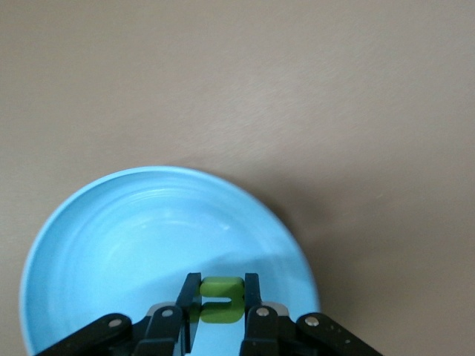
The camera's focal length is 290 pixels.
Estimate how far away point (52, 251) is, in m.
0.196
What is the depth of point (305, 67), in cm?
18.8
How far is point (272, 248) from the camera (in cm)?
18.5
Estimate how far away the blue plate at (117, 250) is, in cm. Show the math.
Physical span ≈ 17.5 cm
Edges: (25, 269), (289, 233)
Span in pixels = √((289 − 25)² + (269 − 233)²) = 266 px
Distance = focal length × physical span / span in pixels = 290 × 17.5 / 266 = 19.1 cm
